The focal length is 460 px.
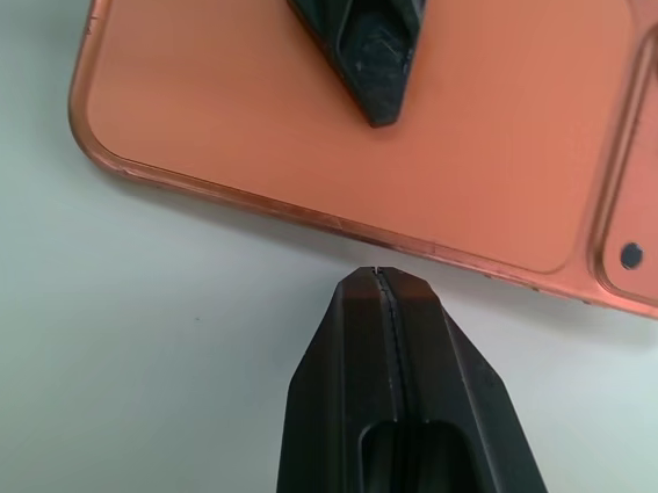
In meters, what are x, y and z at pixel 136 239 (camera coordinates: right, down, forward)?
(-0.040, -0.001, 0.095)

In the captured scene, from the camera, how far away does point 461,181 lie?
0.101 meters

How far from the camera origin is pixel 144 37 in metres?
0.085

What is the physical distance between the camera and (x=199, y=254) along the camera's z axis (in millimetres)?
98

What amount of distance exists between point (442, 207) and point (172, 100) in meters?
0.059

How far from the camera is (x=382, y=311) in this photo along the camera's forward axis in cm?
7.2

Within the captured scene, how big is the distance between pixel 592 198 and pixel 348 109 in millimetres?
65

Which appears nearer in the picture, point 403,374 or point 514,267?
point 403,374

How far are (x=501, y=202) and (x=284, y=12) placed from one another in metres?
0.062

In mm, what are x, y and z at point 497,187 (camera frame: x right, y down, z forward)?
(38, -13, 104)

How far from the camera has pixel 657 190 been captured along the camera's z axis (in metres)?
0.113

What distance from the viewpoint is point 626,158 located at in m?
0.111

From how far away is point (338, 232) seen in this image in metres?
0.097

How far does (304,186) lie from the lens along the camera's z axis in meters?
0.093

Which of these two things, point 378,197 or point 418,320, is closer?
point 418,320

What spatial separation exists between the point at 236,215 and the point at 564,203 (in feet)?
0.255

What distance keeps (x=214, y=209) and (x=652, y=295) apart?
111mm

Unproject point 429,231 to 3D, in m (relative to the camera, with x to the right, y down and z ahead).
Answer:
(0.022, -0.003, 0.100)

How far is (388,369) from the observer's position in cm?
6.3

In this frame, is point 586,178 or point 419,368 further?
point 586,178

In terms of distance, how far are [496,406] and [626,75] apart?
95 mm
